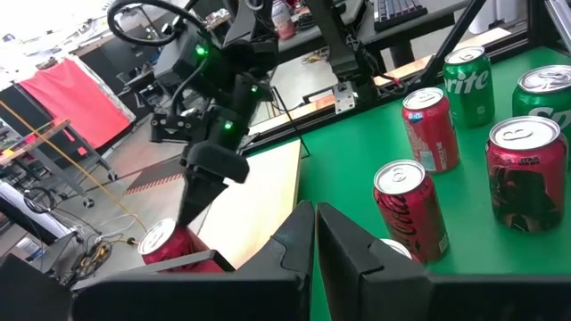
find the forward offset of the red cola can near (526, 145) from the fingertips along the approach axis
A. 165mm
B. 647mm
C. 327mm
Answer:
A.
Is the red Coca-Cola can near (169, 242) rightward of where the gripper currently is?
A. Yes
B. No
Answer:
B.
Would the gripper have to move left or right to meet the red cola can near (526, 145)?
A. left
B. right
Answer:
B.
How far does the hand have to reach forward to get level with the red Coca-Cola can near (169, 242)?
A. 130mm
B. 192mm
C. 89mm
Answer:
B.
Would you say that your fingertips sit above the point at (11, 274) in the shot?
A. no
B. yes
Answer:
B.
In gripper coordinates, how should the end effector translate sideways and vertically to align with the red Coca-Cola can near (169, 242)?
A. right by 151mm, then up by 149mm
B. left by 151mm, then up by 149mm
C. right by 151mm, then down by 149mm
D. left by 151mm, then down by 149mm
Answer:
D.
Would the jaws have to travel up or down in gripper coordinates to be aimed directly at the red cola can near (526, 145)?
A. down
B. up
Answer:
A.
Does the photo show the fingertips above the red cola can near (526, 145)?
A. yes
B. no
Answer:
B.
